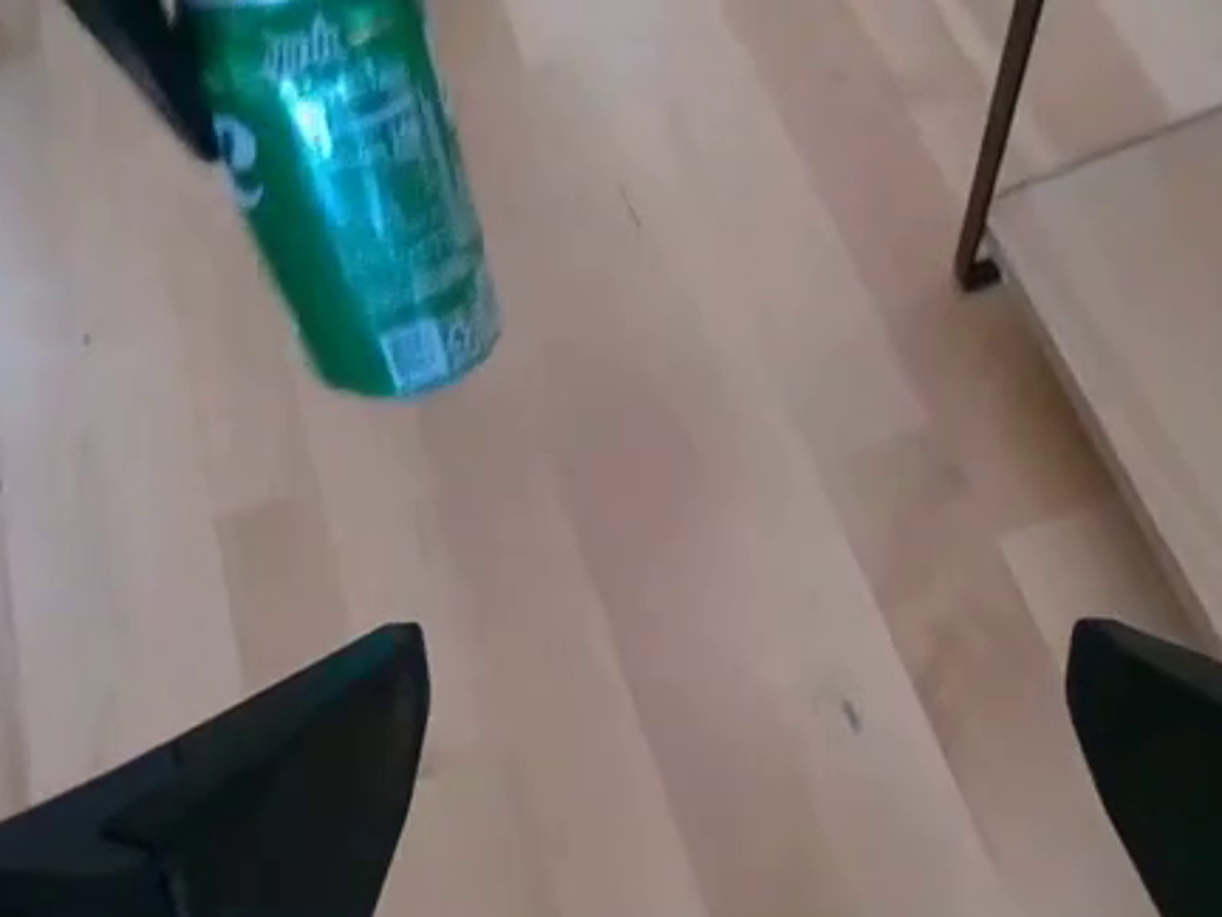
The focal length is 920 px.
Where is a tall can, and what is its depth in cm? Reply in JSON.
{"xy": [315, 66], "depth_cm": 21.6}
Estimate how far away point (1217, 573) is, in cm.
26.8
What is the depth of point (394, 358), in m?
0.27
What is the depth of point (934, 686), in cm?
31.3
